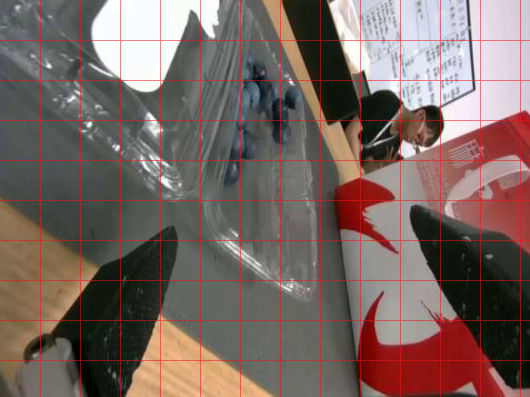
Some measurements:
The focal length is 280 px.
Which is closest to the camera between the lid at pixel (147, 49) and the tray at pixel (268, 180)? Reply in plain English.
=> Checking the lid at pixel (147, 49) against the tray at pixel (268, 180), the one with less depth is the lid.
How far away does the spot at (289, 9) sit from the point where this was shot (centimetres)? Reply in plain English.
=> The spot at (289, 9) has a depth from the camera of 54.4 centimeters.
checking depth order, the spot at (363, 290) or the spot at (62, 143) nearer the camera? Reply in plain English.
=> Of the spot at (363, 290) and the spot at (62, 143), the lower depth value goes to the spot at (62, 143).
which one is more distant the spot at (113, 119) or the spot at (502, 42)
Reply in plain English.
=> Comparing the spot at (502, 42) and the spot at (113, 119), the more distant object is the spot at (502, 42).
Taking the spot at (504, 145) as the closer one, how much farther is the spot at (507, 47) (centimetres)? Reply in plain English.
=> Behind the spot at (504, 145), at a greater camera distance, sits the spot at (507, 47), by 190.6 centimeters.
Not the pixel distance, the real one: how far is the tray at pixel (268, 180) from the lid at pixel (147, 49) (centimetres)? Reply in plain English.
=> The estimated distance from the lid at pixel (147, 49) to the tray at pixel (268, 180) is 15.7 centimeters.
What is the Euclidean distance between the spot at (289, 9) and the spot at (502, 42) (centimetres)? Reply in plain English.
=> From the spot at (289, 9) to the spot at (502, 42) it is 265.4 centimeters.
